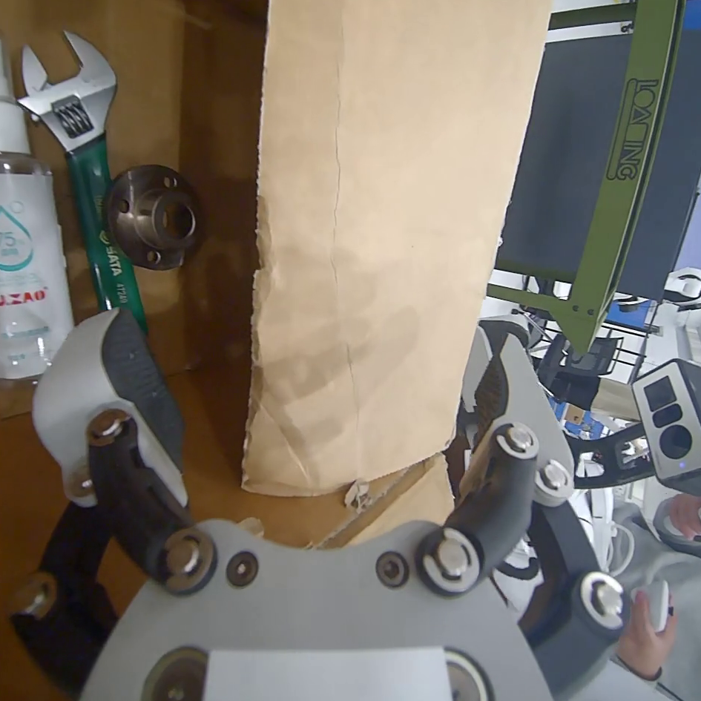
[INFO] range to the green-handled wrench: 16.5cm
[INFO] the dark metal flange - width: 4.6cm
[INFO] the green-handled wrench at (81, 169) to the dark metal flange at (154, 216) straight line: 3.8cm
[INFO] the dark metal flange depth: 18.2cm
